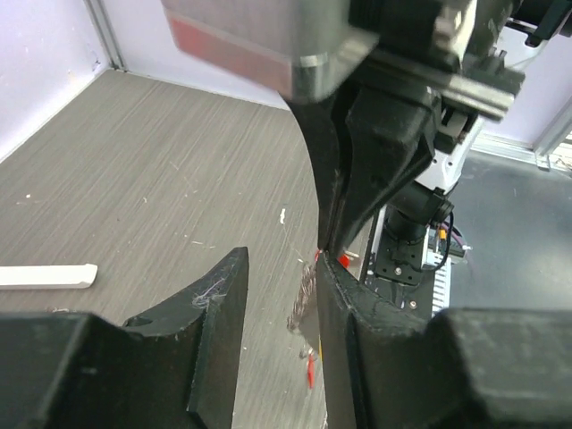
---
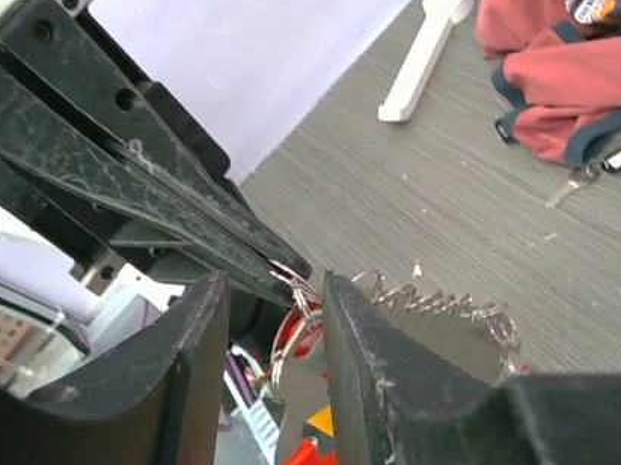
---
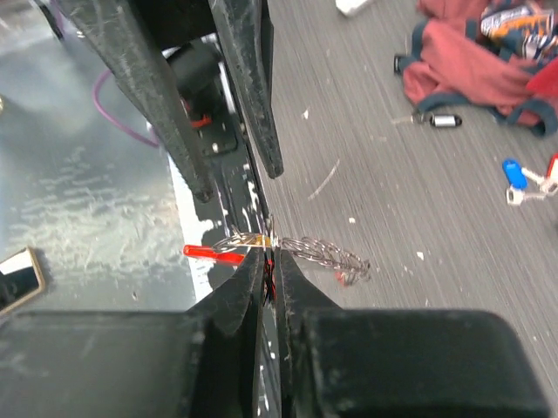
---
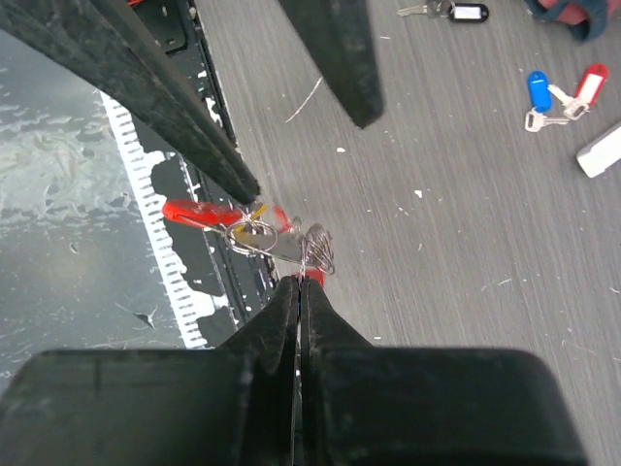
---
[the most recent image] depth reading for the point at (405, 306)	46.7 centimetres
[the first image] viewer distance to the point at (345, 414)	8.2 centimetres
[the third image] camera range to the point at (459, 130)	51.4 centimetres
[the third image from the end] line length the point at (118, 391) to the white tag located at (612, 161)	54.0 centimetres
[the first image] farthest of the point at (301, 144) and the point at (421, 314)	The point at (301, 144)
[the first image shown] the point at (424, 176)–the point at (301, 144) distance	30.9 centimetres
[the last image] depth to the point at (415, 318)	46.9 centimetres
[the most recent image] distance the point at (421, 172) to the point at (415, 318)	17.7 centimetres
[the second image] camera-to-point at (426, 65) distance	70.3 centimetres
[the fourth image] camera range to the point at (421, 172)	45.1 centimetres
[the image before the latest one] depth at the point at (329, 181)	52.2 centimetres
